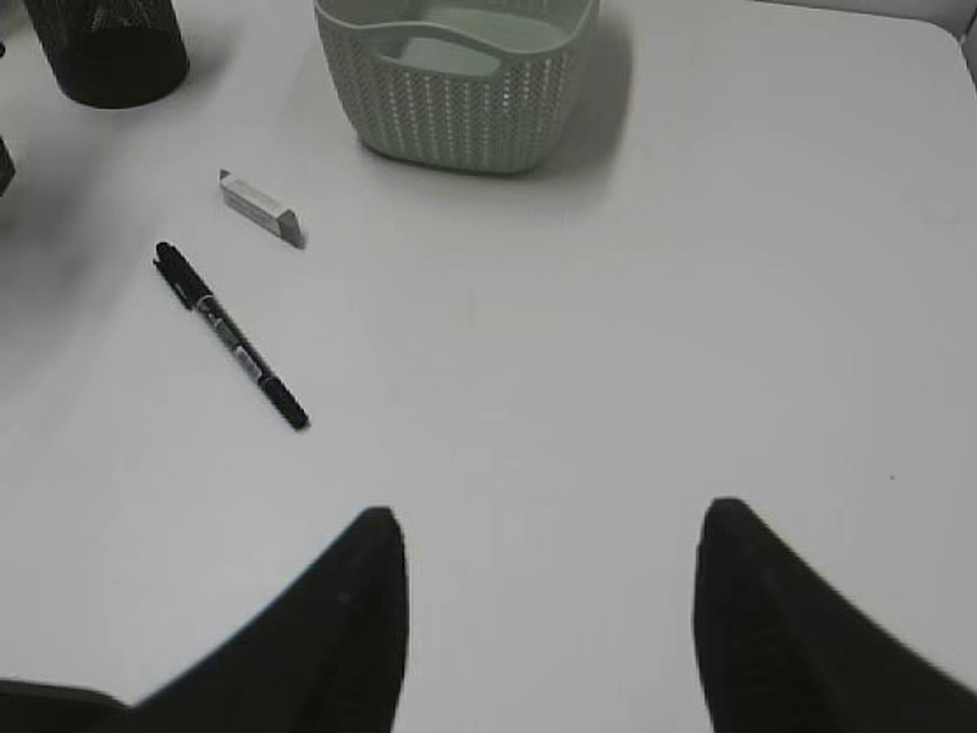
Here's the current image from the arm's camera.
Question: Which way does the eraser travel if it's shoved inward, toward the photo's middle, right or left?
Answer: right

Question: Would nudging the eraser a little to the left in the camera's view make the gap between the eraser and the gripper larger or smaller?
Answer: larger

